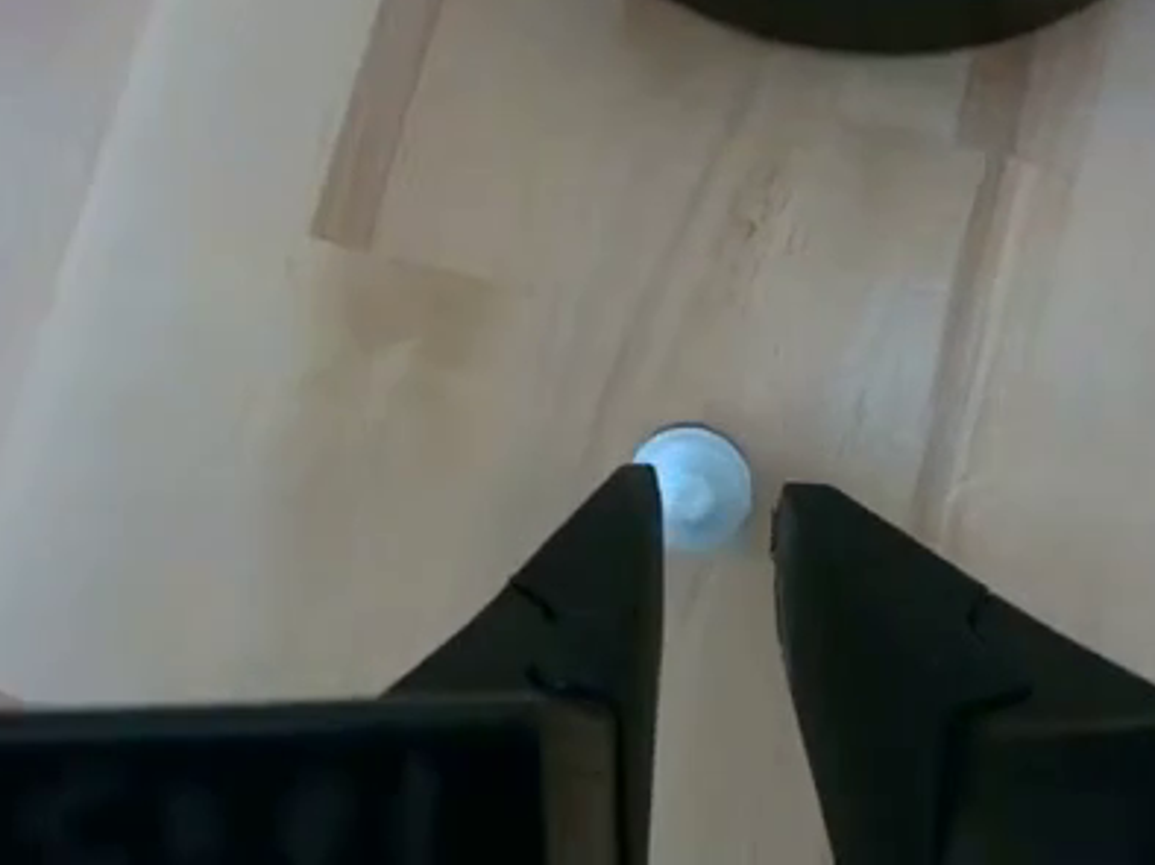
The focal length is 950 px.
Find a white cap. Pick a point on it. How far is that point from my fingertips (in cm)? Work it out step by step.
Where the fingertips would meet: pixel (729, 512), depth: about 11.0 cm
White cap: pixel (696, 461), depth: about 16.0 cm
Ahead = object depth - fingertip depth = 16.0 - 11.0 = 5.0 cm
Right of the fingertips: about -0.1 cm
Down from the fingertips: about 0.0 cm
Straight-line distance = sqrt(ahead^2 + right^2 + down^2) = sqrt(5.0^2 + (-0.1)^2 + 0.0^2) = 5.0 cm
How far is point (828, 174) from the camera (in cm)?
16.9
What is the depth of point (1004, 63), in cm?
16.9
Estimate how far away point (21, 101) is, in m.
0.18
